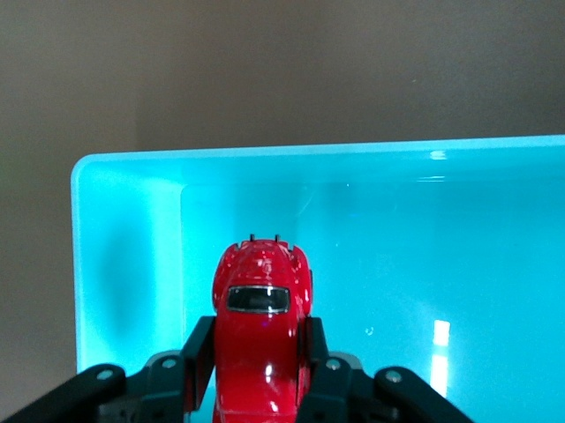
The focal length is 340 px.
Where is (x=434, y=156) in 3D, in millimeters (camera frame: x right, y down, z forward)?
(73, -28, 166)

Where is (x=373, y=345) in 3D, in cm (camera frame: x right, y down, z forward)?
(6.7, 10.0, 25.5)

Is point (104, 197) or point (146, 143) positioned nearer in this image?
point (104, 197)

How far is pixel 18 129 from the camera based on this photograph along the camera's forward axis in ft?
1.02

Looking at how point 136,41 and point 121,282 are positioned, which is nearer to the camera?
point 121,282

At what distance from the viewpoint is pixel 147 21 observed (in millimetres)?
281

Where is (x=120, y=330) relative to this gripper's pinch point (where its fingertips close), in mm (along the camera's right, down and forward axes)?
(-92, 14, 49)

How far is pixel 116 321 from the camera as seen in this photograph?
0.21m

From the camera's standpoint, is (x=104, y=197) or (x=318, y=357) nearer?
(x=318, y=357)

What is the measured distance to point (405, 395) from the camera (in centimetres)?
9.9

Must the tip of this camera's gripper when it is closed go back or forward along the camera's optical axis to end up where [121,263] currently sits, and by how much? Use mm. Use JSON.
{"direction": "forward", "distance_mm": 52}

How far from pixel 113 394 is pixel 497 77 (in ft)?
0.91

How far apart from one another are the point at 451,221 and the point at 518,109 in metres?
0.09

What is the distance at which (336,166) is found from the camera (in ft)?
0.67

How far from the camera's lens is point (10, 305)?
0.32m

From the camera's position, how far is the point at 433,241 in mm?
244

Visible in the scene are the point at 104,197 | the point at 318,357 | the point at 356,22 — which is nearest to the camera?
the point at 318,357

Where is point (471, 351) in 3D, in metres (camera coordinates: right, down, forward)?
(0.134, 0.099, 0.242)

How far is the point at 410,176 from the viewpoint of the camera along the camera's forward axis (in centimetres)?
24.1

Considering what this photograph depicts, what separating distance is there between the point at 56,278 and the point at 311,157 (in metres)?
0.28

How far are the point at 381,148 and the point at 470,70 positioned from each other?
13.4cm

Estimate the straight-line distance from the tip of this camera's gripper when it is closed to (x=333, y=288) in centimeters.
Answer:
10.6

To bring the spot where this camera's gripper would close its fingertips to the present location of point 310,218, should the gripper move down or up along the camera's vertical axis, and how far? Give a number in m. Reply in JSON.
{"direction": "up", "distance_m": 0.055}

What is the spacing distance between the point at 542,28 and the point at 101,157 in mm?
288

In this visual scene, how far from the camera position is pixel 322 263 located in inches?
10.22

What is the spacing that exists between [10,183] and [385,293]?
1.144ft

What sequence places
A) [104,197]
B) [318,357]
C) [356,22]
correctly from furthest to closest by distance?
[356,22]
[104,197]
[318,357]
